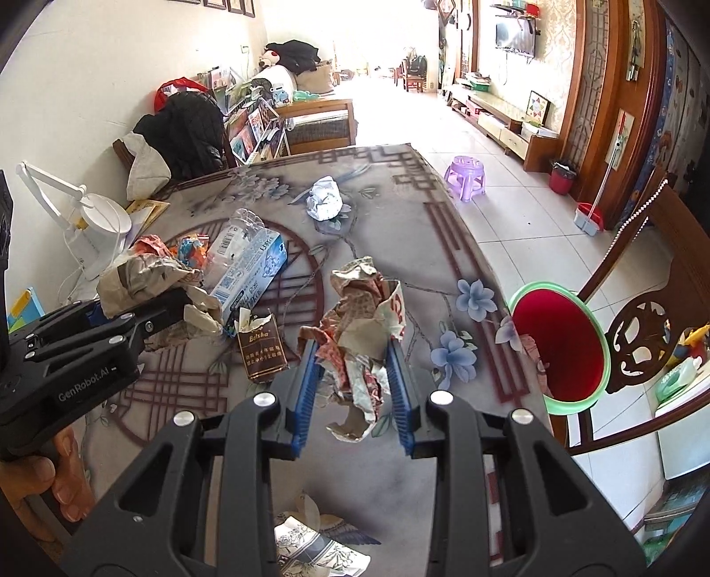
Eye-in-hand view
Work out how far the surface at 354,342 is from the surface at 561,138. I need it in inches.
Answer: 105.7 inches
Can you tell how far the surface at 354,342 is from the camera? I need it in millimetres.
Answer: 114 millimetres
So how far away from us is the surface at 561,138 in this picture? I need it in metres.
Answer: 1.632 metres
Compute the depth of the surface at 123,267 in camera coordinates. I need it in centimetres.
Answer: 11.0 centimetres
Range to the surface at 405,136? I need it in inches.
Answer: 96.0 inches
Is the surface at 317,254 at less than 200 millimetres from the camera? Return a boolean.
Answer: False
